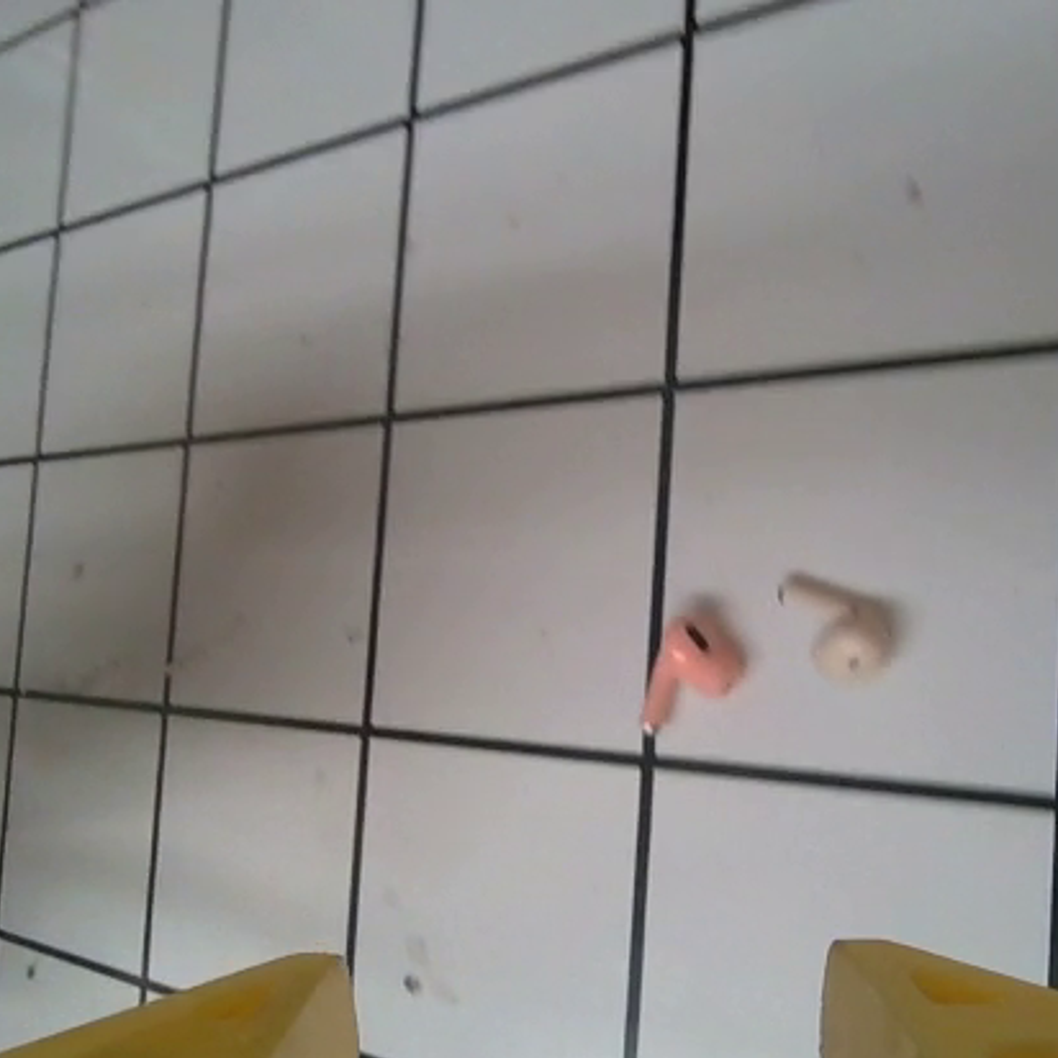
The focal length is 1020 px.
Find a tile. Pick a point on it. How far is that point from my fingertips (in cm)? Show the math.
Where the fingertips would meet: at (584, 1001), depth ≈ 9.3 cm
Tile: at (537, 255), depth ≈ 30.0 cm
Forward = object depth - fingertip depth = 30.0 - 9.3 = 20.7 cm
Right of the fingertips ≈ -0.9 cm
Down from the fingertips ≈ -14.4 cm
Total distance = √(forward² + right² + down²) = √(20.7² + (-0.9)² + (-14.4)²) = 25.2 cm
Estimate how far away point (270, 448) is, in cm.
35.4
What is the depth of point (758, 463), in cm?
25.8
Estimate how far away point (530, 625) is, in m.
0.291
